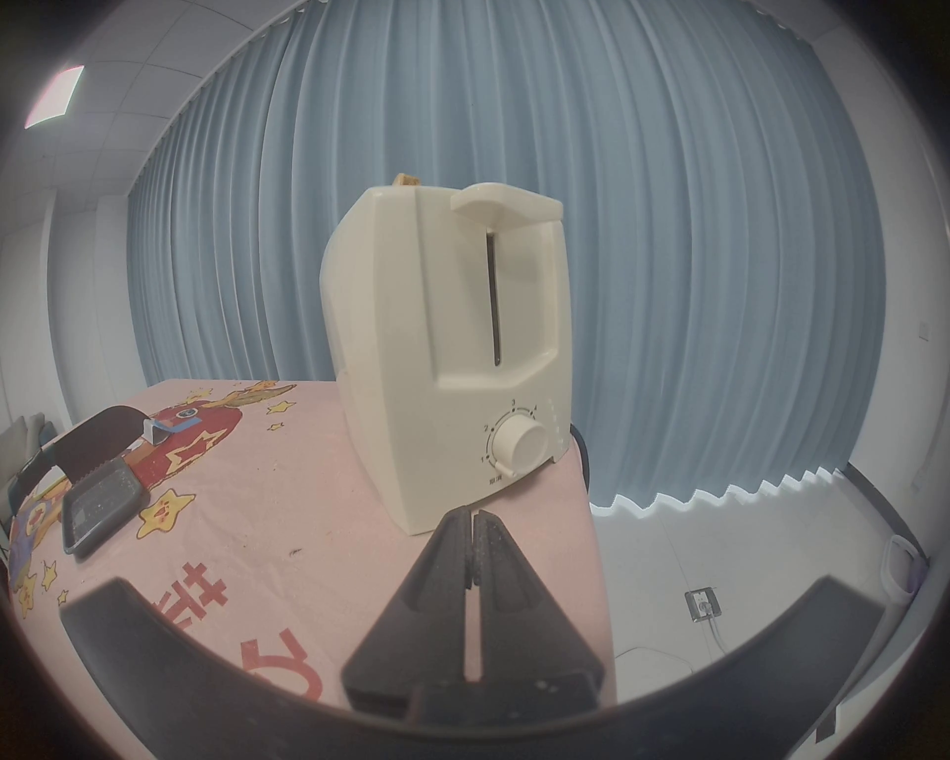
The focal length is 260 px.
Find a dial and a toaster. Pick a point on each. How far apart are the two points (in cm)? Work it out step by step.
Dial: pixel (519, 444), depth ≈ 12.1 cm
Toaster: pixel (447, 297), depth ≈ 10.0 cm
Gap in the image plane ≈ 7.2 cm
Depth gap = 12.1 - 10.0 = 2.1 cm
Distance = √(gap in the image plane² + depth gap²) = √(7.2² + 2.1²) = 7.5 cm
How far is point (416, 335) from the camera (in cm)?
9.6
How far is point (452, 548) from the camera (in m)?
0.067
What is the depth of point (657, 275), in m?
0.654
